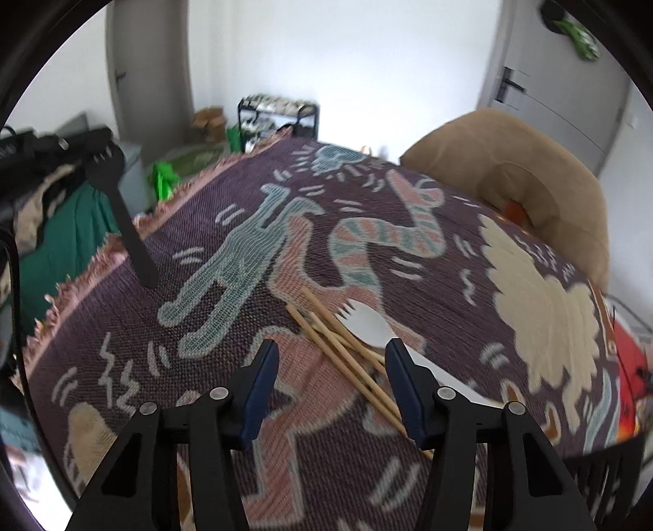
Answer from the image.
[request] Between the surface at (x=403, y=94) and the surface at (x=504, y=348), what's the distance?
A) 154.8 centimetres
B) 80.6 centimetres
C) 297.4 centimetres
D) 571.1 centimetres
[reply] A) 154.8 centimetres
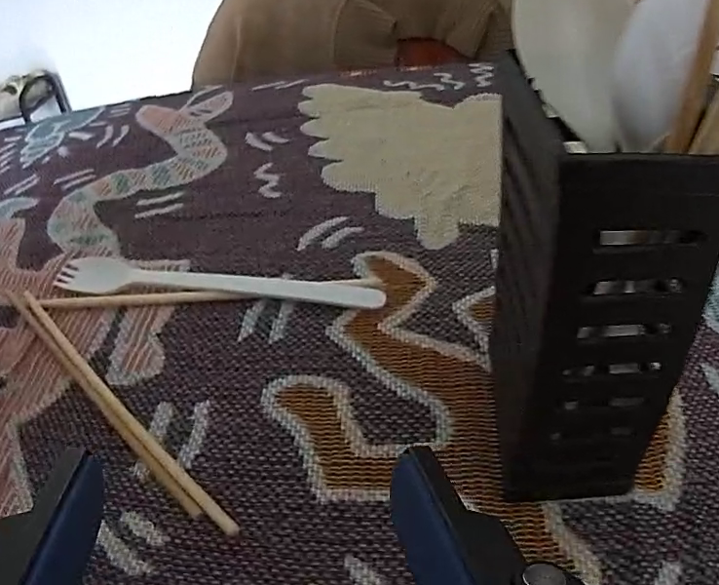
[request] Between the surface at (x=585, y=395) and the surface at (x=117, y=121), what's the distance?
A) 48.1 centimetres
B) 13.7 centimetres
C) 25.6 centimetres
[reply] A) 48.1 centimetres
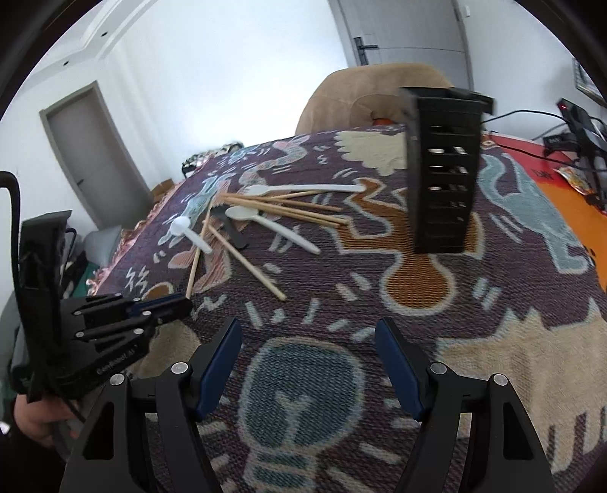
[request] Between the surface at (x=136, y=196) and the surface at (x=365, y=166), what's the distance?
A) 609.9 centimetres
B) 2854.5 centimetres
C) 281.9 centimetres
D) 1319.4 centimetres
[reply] C) 281.9 centimetres
